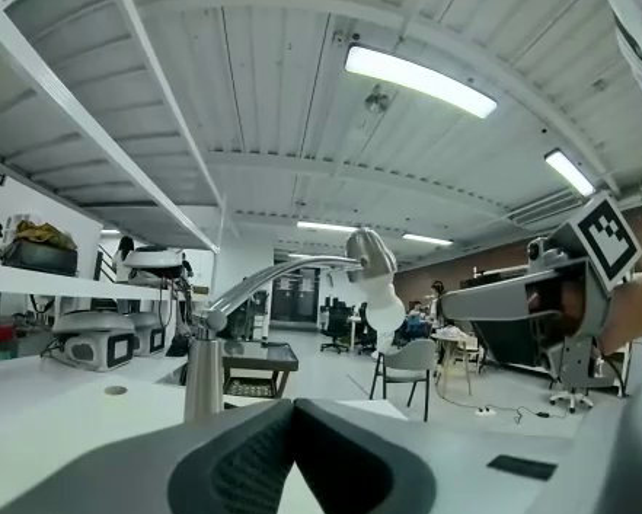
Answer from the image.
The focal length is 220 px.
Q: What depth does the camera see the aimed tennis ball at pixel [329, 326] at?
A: I can't see the aimed tennis ball here.
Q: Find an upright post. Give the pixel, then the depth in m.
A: [205, 376], 0.11 m
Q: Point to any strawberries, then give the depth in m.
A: I can't tell, because I don't see any strawberries.
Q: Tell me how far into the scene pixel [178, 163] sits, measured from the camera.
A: About 1.18 m.
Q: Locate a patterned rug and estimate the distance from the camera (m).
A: I don't see any patterned rug in this image.
